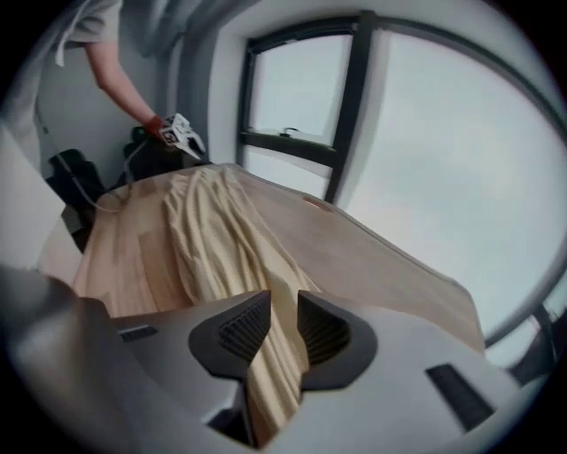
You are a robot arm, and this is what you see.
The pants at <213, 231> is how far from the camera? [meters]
Maybe 0.282 m.
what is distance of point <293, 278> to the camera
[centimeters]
22.5 cm, roughly.
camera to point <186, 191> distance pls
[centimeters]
About 41.5 cm from the camera.
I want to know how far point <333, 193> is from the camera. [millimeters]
I'd say 705 mm.
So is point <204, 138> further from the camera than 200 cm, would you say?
No
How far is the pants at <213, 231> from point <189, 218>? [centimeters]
It comes to 9.6 cm.
